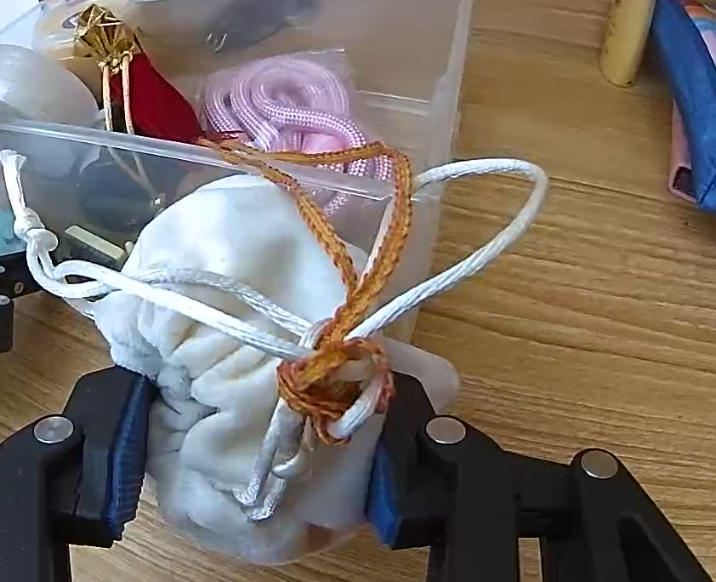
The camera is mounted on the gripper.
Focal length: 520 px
Is the distance from the camera to point x=321, y=313 smaller than the distance from the camera to point x=611, y=40? (Y/N)
Y
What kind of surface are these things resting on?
A light brown wood-grain surface
How far does the yellow tube at x=627, y=10 lie from the point of view of this shot in metres?
About 0.267 m from the camera.
Please report the distance between the lens and the white drawstring pouch at x=243, y=316. Report lengths in metres.
Roughly 0.089 m.
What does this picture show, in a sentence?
A robot-style gripper holds a white drawstring pouch in front of a clear plastic bin of assorted items.
How long would a straight line from point x=519, y=445 to the white drawstring pouch at x=243, y=316 be in metres?
Roughly 0.128 m.
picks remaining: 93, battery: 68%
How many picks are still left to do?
There are 93 picks remaining.
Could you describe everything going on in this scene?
A black gripper with blue pads is holding a soft white drawstring pouch with white cords and an orange-brown braided cord knotted around them. Behind it is a clear plastic bin containing a coiled pink cord, a small red pouch with a gold top and other items. A yellowish cylindrical object and something blue sit at the upper right on a wood-grain surface.
